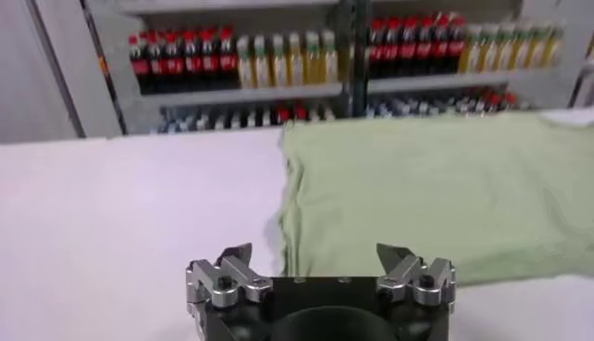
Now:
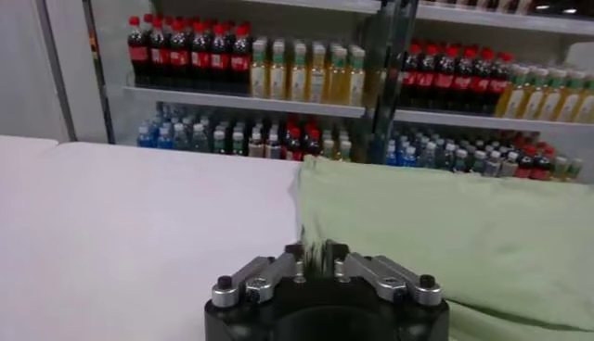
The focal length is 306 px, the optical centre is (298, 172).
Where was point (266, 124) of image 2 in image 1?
[259, 112]
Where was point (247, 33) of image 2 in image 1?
[230, 35]
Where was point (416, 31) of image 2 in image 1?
[376, 10]
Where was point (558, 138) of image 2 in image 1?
[522, 86]
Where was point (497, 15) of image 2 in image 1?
out of view
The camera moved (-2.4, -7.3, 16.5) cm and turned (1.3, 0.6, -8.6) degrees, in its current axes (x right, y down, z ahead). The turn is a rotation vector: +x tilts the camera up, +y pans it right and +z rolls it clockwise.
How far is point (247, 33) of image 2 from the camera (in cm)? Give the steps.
In image 1: (230, 35)
Lens distortion: small
Without the rotation = (230, 35) rotated by (-1.3, -0.6, 8.6) degrees = (248, 34)
Shift in x = 248 - 247 = 1 px, too small to triangulate
Depth by eye ≈ 107.8 cm
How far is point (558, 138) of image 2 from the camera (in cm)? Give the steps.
In image 1: (522, 86)
Lens distortion: small
Without the rotation = (522, 86) rotated by (-1.3, -0.6, 8.6) degrees = (526, 128)
Shift in x = 526 - 558 = -32 px
Pixels from centre = 526 - 298 = 228 px
Depth = (focal length · move right - pixels from centre · move ahead) / shift = (306 · (-2.4) - 228 · 16.5) / (-32) = (-734.4 - 3762) / (-32) = -4496.4 / (-32) = 140.5 cm
